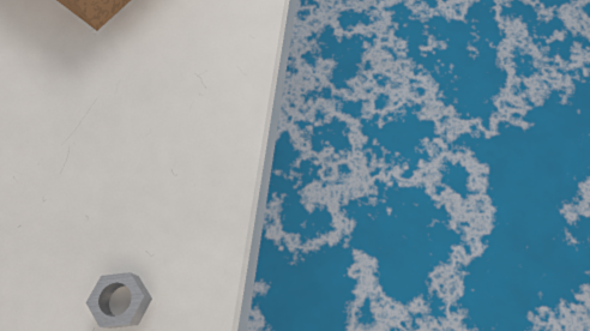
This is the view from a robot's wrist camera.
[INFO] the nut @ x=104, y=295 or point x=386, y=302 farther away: point x=386, y=302
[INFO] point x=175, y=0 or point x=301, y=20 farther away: point x=301, y=20
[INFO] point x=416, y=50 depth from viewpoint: 109.3 centimetres
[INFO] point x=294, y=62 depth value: 109.5 centimetres
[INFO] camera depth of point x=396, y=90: 106.0 centimetres
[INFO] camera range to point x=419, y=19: 112.2 centimetres
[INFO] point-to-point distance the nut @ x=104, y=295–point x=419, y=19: 107.0 centimetres
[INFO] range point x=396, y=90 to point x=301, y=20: 27.6 centimetres
